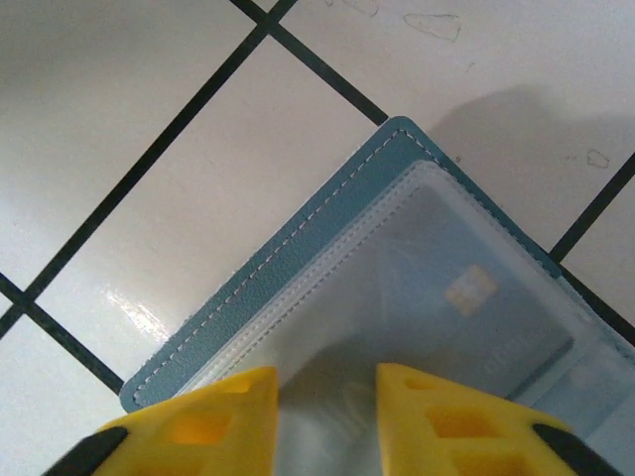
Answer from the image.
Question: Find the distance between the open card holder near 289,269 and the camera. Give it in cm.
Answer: In this image, the depth of the open card holder near 289,269 is roughly 9.7 centimeters.

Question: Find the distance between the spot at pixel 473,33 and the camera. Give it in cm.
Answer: In this image, the depth of the spot at pixel 473,33 is roughly 10.5 centimeters.

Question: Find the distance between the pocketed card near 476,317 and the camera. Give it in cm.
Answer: In this image, the depth of the pocketed card near 476,317 is roughly 9.4 centimeters.

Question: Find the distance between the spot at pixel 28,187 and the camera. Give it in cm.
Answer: In this image, the depth of the spot at pixel 28,187 is roughly 10.5 centimeters.

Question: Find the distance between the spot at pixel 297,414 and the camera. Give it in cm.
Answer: In this image, the depth of the spot at pixel 297,414 is roughly 9.4 centimeters.

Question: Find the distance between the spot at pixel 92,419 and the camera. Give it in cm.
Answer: In this image, the depth of the spot at pixel 92,419 is roughly 10.3 centimeters.

